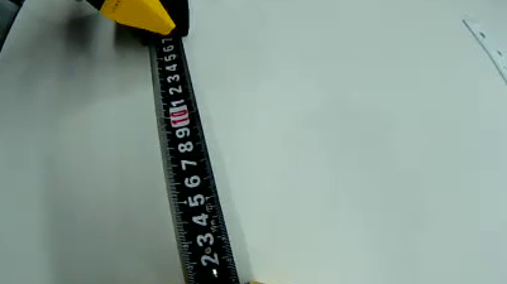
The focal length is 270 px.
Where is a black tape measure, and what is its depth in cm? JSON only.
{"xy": [205, 248], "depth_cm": 11.5}
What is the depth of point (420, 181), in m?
0.135
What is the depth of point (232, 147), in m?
0.151
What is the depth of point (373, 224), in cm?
12.9
